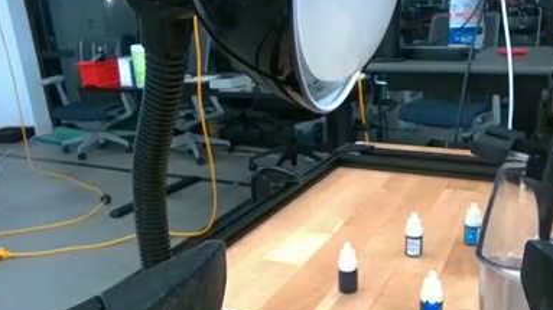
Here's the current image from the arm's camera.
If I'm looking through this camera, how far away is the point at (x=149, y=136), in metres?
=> Roughly 0.273 m
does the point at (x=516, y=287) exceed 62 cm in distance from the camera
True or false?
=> False
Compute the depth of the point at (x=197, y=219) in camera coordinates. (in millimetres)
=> Roughly 1992 mm
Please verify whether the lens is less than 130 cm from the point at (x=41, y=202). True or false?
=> False
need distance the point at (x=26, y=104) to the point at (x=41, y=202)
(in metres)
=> Roughly 1.680 m
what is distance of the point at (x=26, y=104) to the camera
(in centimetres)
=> Roughly 370.1 cm
